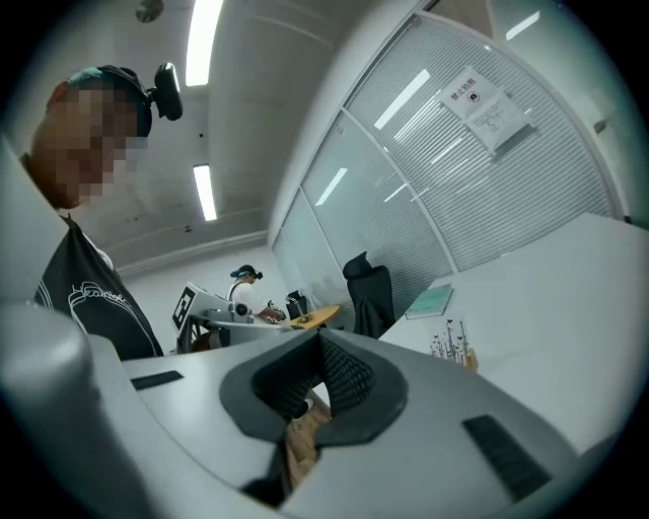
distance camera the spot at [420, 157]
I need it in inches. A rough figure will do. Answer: About 32 in
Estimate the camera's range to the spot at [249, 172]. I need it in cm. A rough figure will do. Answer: About 273 cm
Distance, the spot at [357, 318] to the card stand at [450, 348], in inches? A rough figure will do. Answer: About 33 in
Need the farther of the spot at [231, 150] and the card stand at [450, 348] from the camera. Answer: The spot at [231, 150]
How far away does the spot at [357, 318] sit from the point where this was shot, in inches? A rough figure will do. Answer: About 43 in
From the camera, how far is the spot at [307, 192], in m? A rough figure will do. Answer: About 1.97 m
